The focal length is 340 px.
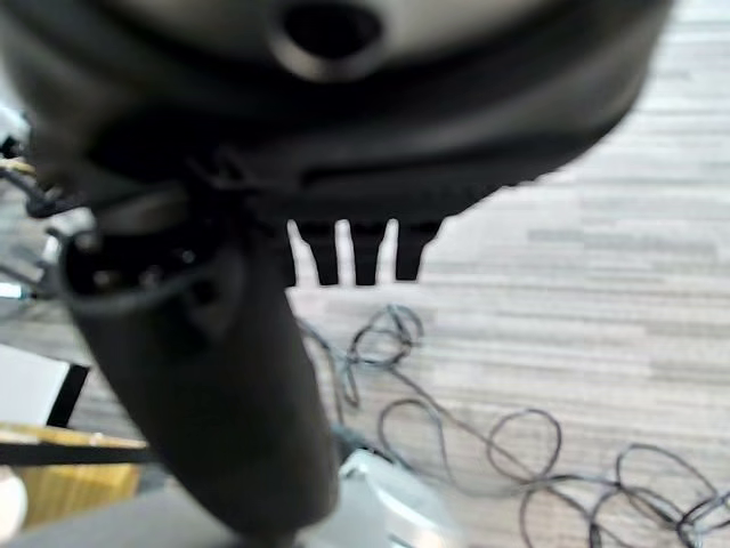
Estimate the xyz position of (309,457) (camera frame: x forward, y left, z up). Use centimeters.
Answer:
(10.1, 1.6, -5.1)

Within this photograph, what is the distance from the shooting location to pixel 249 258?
0.073 meters

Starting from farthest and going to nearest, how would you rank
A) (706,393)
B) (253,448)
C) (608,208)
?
(608,208), (706,393), (253,448)

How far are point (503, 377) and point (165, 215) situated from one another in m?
0.566

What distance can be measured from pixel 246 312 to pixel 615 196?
75.6 centimetres

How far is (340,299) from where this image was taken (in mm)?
653

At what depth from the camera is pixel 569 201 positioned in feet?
2.116

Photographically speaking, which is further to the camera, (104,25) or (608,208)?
(608,208)

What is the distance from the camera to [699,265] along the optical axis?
554 millimetres

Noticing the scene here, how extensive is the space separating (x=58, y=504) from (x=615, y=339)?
855mm

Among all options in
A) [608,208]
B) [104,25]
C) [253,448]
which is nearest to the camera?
[104,25]

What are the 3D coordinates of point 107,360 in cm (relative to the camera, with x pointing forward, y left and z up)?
(6.7, 5.0, -1.5)

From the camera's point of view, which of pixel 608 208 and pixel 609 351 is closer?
pixel 609 351

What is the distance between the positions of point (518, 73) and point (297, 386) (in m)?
0.081

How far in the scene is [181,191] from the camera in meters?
0.061

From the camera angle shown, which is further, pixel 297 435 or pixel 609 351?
pixel 609 351

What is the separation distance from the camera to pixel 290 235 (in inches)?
3.54

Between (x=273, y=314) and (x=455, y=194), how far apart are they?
49 mm

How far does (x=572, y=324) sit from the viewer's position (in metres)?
0.554

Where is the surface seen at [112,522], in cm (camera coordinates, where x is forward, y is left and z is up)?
(11.5, 8.5, -8.1)

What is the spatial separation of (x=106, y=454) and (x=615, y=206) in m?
0.879

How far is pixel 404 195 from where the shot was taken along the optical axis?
0.203 ft

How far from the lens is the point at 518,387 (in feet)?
1.742
